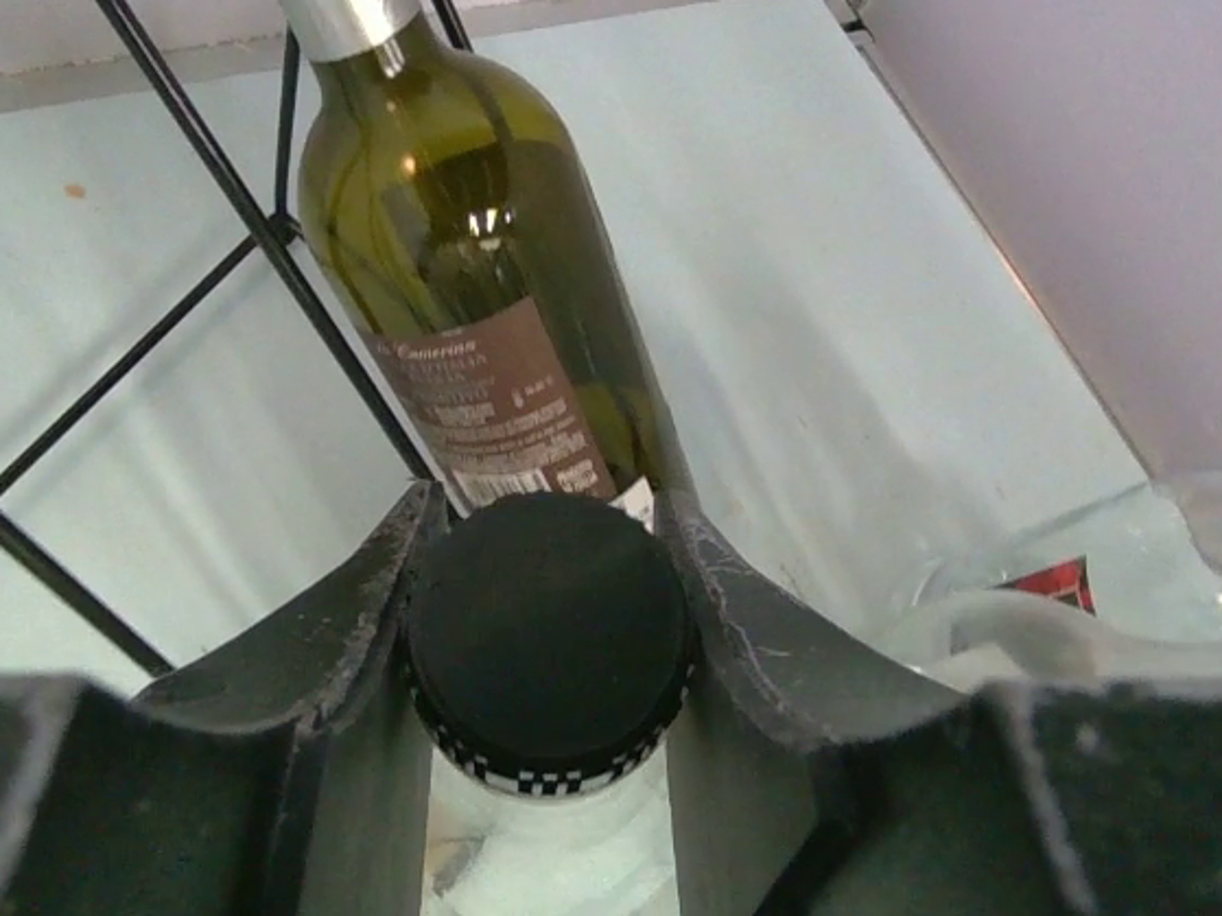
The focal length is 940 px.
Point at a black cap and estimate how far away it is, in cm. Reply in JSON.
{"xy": [551, 635], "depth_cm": 9.0}
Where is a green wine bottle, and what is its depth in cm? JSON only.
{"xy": [449, 215], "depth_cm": 22.2}
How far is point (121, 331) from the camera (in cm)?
35.7
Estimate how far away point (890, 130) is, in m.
0.56
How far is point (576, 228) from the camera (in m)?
0.24
